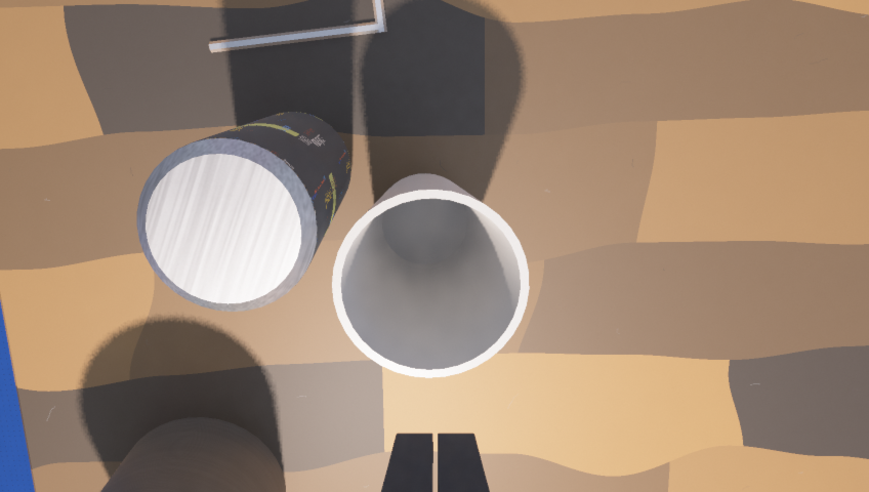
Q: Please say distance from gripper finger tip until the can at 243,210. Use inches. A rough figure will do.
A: about 4 inches
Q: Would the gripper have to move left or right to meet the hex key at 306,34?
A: left
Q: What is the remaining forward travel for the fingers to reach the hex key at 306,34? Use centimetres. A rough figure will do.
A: about 21 centimetres
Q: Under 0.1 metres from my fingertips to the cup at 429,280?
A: no
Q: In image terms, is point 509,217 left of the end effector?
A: no
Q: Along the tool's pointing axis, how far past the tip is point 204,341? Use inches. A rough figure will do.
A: about 8 inches
